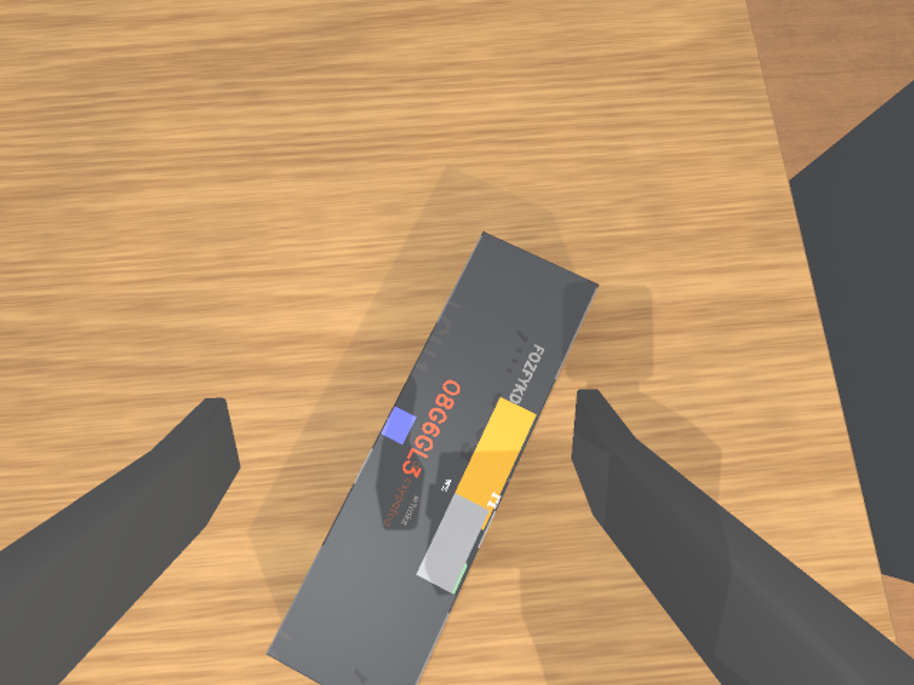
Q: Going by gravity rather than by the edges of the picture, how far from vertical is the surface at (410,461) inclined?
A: Approx. 90 degrees
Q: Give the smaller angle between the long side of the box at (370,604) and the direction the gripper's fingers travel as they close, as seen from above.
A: Approx. 62 degrees
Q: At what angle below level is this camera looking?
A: Approx. 78 degrees
